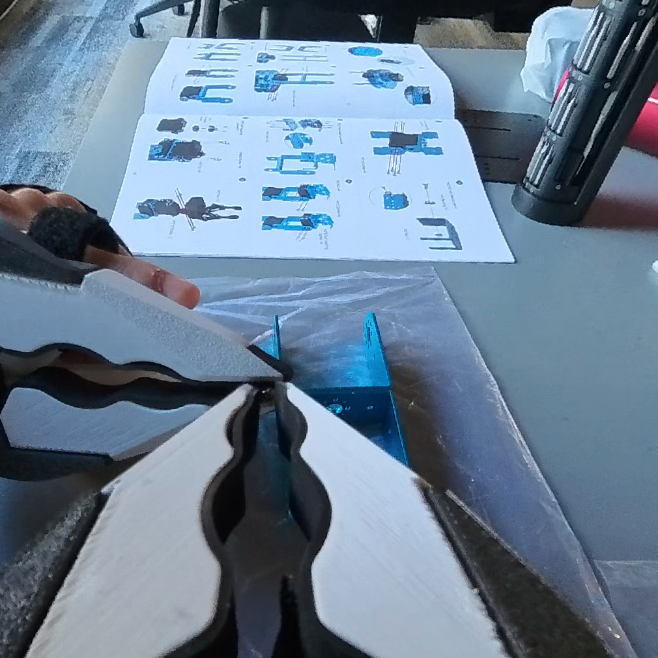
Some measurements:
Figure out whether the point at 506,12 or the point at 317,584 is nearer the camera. the point at 317,584
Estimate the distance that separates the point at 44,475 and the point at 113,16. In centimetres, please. 362.1 centimeters
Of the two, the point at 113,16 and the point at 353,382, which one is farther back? the point at 113,16
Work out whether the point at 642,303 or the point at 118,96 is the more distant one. the point at 118,96
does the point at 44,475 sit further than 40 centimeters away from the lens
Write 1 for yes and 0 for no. 0
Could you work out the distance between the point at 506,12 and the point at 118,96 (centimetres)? 83.0 centimeters
